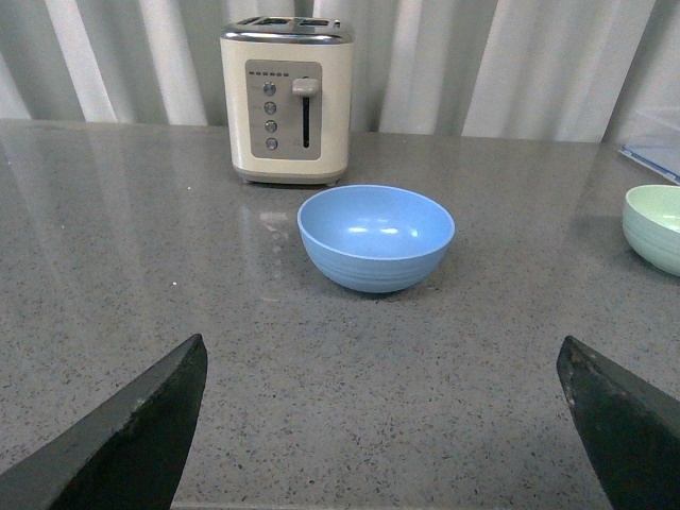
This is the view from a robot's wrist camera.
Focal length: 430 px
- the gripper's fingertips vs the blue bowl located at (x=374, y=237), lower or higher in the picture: lower
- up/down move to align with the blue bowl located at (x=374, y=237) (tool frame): 12cm down
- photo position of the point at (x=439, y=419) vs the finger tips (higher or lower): lower
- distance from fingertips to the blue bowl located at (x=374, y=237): 33cm
